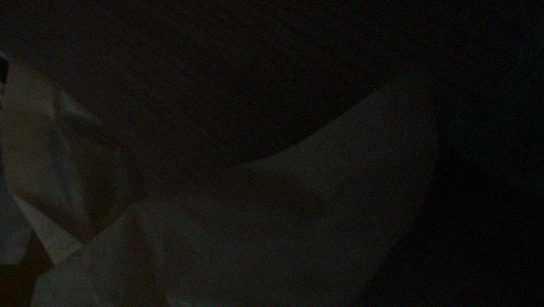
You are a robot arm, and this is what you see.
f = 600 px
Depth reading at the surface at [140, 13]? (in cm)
27.6 cm
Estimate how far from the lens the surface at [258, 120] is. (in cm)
24.7 cm
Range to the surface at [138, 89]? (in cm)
27.8 cm
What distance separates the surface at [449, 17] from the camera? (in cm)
21.0 cm
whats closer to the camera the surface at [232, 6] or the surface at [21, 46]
The surface at [232, 6]
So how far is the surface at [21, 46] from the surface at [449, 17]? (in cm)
22.5 cm
